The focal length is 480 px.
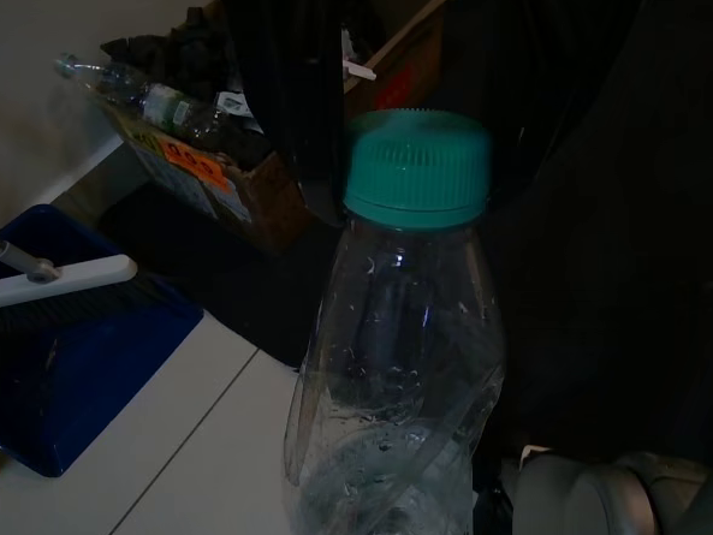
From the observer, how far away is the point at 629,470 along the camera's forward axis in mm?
280

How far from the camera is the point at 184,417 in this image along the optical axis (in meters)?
0.618

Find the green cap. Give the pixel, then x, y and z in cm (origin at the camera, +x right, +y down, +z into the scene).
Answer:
[417,172], at (1.0, -1.6, 7.9)

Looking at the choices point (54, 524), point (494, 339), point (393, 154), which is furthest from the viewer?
point (54, 524)

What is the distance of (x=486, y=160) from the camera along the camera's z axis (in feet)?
0.273

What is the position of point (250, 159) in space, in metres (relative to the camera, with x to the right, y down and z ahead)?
(-0.135, -0.138, 0.613)

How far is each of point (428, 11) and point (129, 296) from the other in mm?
638

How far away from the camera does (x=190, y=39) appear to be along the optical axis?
69.2 cm

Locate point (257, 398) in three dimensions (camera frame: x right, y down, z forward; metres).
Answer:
(-0.129, 0.172, 0.627)

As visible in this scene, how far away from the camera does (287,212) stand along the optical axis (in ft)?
2.243

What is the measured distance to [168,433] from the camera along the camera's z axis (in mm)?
609

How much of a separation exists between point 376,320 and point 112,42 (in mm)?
740

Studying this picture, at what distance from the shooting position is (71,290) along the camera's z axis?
0.625 metres

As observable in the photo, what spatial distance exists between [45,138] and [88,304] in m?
0.240

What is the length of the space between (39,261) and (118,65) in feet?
0.930

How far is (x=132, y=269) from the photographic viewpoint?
2.073 feet

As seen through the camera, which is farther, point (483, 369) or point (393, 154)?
point (483, 369)

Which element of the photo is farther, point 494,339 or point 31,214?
point 31,214
